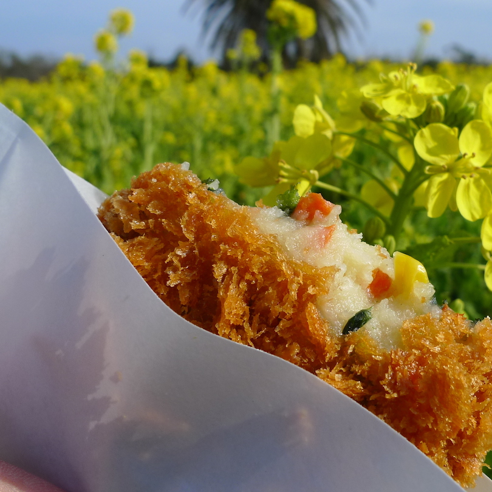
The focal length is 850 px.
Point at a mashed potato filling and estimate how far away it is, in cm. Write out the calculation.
Location: (348, 273)
Edge pixels: (264, 207), (407, 319)
Span in the image = sqrt((407 - 264)**2 + (319 - 207)**2) = 182 px
Actual span ~ 2.9 cm
Distance = focal length * actual span / span in the image = 850 * 2.9 / 182 = 13.5 cm
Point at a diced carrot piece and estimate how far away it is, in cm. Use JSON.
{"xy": [311, 207], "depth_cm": 14.0}
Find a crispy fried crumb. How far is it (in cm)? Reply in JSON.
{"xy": [292, 328], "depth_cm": 13.2}
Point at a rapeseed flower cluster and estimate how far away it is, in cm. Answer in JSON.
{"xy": [427, 166], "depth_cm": 18.0}
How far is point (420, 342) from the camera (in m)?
0.130
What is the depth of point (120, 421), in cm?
13.1
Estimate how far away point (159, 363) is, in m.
0.127
